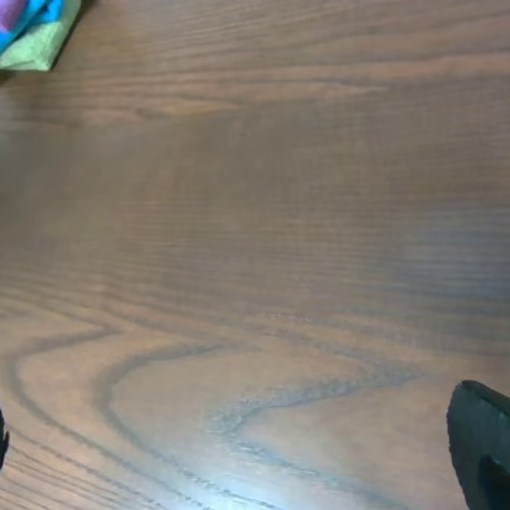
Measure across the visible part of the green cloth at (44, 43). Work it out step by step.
Real span ≈ 3.9 cm
Endpoints: (31, 27), (56, 57)
Apparent span = sqrt((56 - 31)^2 + (57 - 27)^2) = 39 px
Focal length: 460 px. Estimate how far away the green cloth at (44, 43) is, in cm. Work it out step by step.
Depth = focal length * real span / apparent span = 460 * 3.9 / 39 = 46.0 cm
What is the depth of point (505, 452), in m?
0.07
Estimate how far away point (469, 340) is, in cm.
22.5
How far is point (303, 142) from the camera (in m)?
0.31
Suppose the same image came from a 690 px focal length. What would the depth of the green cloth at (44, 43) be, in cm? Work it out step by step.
Depth = focal length * real span / apparent span = 690 * 3.9 / 39 = 69.0 cm
